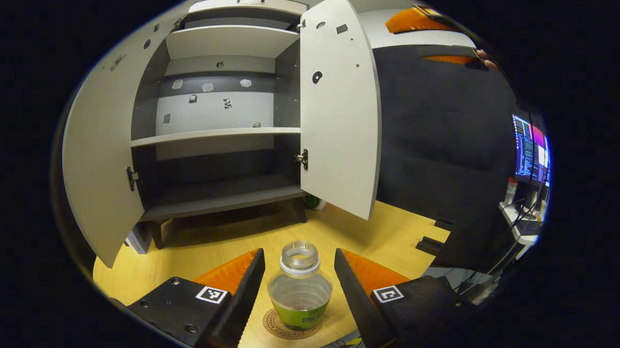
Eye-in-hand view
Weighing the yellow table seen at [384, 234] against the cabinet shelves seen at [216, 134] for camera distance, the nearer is the cabinet shelves.
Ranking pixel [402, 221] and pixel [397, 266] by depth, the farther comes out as pixel [402, 221].
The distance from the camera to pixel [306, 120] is 44.3 centimetres.
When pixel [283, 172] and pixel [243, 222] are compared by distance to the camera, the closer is pixel [243, 222].
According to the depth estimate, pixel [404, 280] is 7.3 centimetres from the camera.
